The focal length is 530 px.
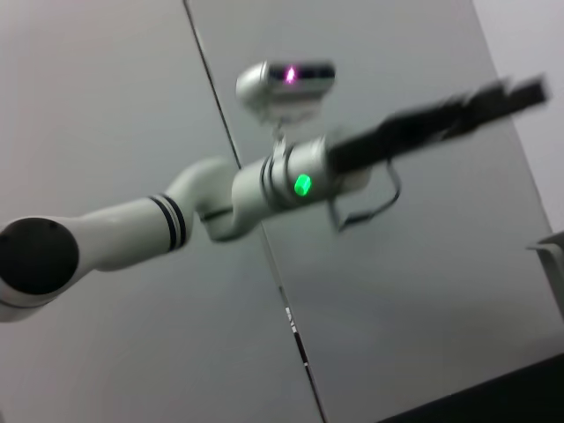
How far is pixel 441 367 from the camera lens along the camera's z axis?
2.278 feet

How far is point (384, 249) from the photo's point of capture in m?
0.708

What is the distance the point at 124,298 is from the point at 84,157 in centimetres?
19.2

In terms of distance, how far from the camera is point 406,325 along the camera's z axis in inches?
27.45

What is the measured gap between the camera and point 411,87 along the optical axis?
74.2 centimetres

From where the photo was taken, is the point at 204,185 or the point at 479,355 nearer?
the point at 204,185

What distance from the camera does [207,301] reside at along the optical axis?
667 mm

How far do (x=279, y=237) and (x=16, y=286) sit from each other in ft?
1.195

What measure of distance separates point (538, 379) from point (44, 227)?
1.938 ft

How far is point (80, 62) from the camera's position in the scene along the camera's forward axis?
0.714 metres

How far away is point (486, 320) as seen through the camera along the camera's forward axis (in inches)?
27.94

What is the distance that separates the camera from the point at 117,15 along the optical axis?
72.6cm

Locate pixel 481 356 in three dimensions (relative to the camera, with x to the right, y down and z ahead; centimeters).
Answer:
(25.2, 18.7, 70.2)

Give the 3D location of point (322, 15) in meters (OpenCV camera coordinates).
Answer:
(0.047, -0.274, 0.744)

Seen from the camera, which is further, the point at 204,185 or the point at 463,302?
the point at 463,302

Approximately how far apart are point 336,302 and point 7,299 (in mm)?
409

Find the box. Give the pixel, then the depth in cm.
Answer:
(551, 256), 44.5 cm
